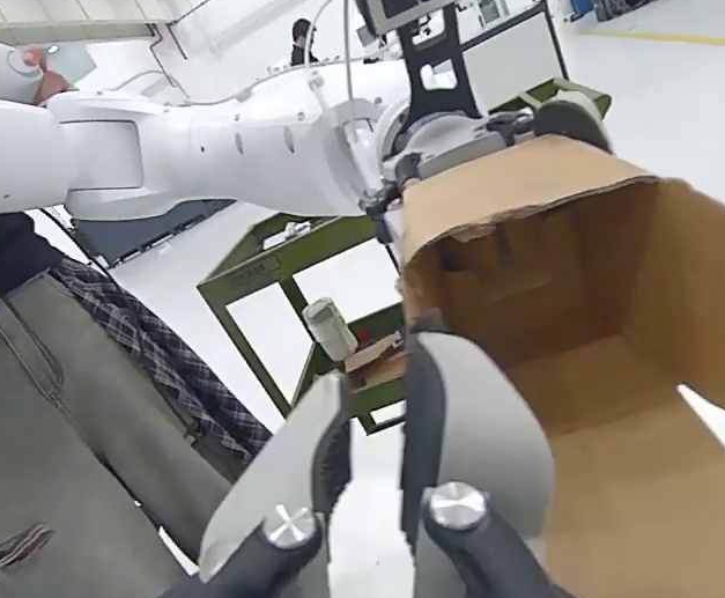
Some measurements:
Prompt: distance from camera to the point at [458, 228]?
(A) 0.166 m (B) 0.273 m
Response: (A) 0.166 m

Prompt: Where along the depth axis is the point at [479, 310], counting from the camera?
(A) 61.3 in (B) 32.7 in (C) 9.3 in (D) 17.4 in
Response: (C) 9.3 in

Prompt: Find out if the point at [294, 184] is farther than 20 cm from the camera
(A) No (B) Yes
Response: (B) Yes

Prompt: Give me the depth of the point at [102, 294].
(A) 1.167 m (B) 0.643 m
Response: (B) 0.643 m

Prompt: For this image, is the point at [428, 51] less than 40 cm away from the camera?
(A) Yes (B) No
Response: (A) Yes

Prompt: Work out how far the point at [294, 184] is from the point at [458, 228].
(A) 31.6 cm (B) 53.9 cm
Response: (A) 31.6 cm

